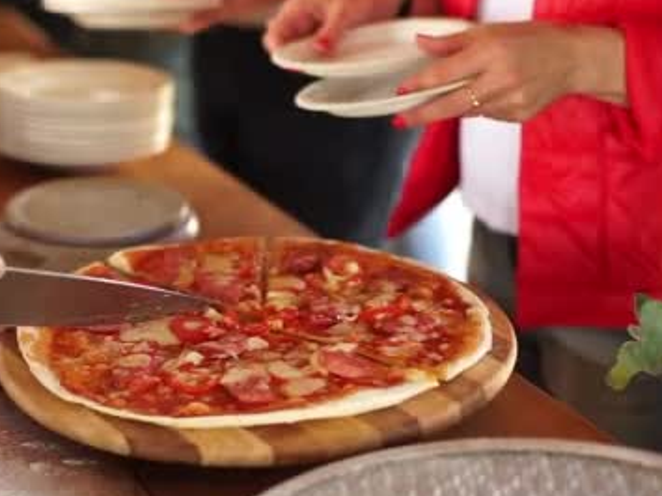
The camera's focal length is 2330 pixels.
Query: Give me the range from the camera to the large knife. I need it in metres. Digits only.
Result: 1.63
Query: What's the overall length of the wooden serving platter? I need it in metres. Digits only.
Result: 0.31
